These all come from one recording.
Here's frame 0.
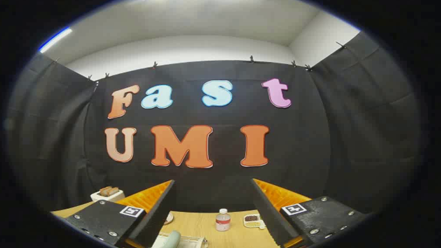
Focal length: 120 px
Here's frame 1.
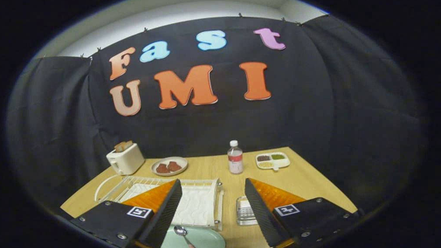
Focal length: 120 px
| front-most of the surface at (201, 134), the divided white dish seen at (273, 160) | divided white dish seen at (273, 160) |
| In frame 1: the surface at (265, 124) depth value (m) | 0.733 |
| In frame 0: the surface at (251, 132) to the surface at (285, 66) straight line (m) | 0.607 |
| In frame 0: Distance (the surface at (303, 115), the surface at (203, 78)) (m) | 0.732 |
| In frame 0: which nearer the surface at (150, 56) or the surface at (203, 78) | surface at (203, 78) |
